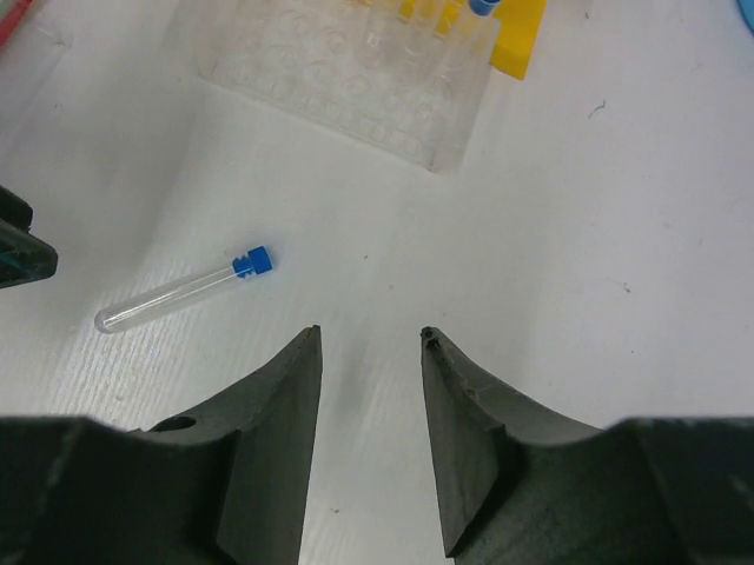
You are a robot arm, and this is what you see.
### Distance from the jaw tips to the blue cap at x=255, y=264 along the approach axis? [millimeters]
approximately 67 millimeters

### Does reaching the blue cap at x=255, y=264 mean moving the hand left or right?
left

